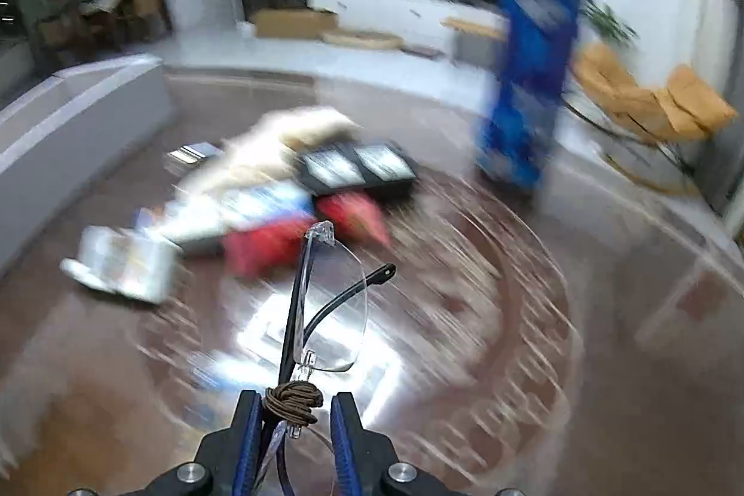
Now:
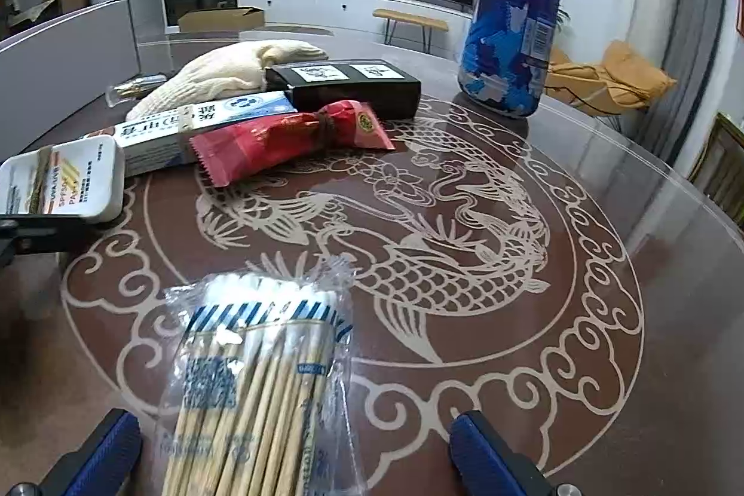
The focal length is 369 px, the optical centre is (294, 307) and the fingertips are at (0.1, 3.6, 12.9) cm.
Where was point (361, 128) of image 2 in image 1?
[359, 228]
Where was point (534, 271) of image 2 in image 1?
[468, 367]
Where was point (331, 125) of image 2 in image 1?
[334, 226]
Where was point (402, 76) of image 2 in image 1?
[406, 167]
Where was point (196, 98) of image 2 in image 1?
[231, 185]
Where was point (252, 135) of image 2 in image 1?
[268, 238]
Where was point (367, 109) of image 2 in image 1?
[368, 206]
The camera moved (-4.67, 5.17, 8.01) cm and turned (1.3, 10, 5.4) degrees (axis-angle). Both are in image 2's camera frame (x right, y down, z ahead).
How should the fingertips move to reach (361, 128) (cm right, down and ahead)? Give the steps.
Match in image 1: (359, 228)
Lens distortion: too large to triangulate
Depth by eye ~ 20.3 cm
Right of the camera ~ 4.1 cm
Down from the camera ~ -10.9 cm
Offset = (right, down, depth) - fingertips = (4.1, -10.9, 20.3) - (0.1, 3.6, 12.9) = (4.0, -14.5, 7.4) cm
If I closed now, would that point be between the fingertips? no
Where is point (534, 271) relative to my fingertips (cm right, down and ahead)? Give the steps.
Match in image 1: (468, 367)
Lens distortion: too large to triangulate
Depth by eye ~ 15.7 cm
Right of the camera ~ 12.1 cm
Down from the camera ~ -1.8 cm
Offset = (right, down, depth) - fingertips = (12.1, -1.8, 15.7) - (0.1, 3.6, 12.9) = (12.0, -5.4, 2.8) cm
If I closed now, would that point be between the fingertips? no
